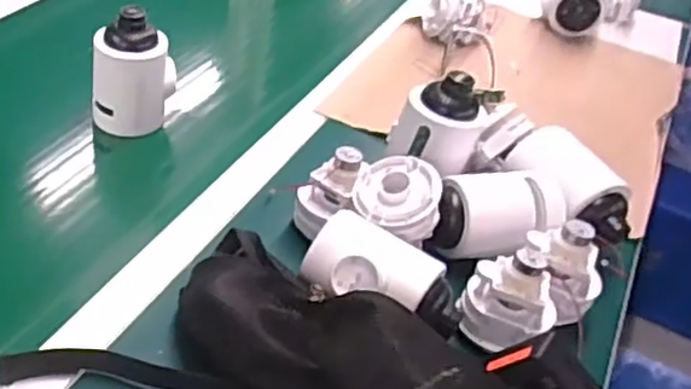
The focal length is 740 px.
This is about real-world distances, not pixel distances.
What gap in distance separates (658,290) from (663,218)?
18.3 cm

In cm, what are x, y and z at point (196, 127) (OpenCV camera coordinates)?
(-42.6, -19.0, 207.1)

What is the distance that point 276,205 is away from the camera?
731 mm

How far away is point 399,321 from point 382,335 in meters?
0.015

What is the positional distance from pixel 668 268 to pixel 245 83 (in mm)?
1124

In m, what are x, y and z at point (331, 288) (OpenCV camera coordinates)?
(-0.013, 0.073, 0.579)

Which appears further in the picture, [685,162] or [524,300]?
[685,162]

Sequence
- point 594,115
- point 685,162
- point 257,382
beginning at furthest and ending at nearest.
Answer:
point 685,162, point 594,115, point 257,382

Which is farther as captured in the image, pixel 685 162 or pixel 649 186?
pixel 685 162

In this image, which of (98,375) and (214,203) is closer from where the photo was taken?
(98,375)

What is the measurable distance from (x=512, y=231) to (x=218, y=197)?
0.264 m

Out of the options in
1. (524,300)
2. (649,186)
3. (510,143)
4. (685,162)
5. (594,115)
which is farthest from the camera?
(685,162)

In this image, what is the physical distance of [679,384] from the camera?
4.485 feet

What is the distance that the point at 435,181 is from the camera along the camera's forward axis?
634 millimetres

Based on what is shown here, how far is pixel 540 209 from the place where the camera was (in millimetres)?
699

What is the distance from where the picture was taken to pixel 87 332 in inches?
21.30

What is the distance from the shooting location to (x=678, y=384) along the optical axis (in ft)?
4.484

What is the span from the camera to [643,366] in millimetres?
1382

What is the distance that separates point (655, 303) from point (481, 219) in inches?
55.34

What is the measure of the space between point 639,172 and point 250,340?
21.64 inches

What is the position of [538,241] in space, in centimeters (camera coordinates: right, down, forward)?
(15.6, 4.2, 67.3)

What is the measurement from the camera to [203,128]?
2078 mm

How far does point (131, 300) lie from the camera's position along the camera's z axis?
0.573 meters
